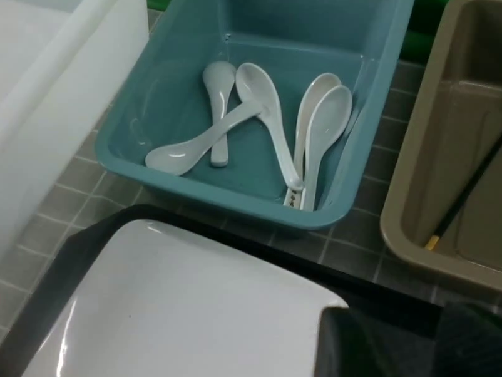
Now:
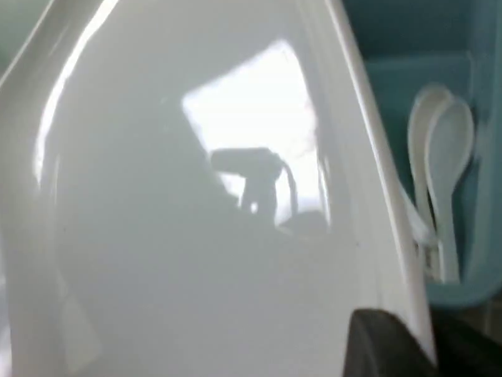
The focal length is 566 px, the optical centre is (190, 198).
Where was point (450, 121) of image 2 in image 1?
[335, 101]
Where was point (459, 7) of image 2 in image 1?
[364, 13]
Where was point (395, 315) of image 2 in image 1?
on the gripper
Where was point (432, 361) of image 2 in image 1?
on the gripper
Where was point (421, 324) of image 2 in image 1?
on the gripper
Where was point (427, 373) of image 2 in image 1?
on the gripper
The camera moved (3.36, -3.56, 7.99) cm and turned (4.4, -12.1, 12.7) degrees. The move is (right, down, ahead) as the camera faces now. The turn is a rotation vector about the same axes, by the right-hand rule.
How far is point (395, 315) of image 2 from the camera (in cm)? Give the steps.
Same point in image 1: it moves with the camera, so can't triangulate
Estimated depth ≈ 10.4 cm
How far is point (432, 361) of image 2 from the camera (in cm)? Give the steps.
Same point in image 1: it moves with the camera, so can't triangulate
Estimated depth ≈ 9.2 cm
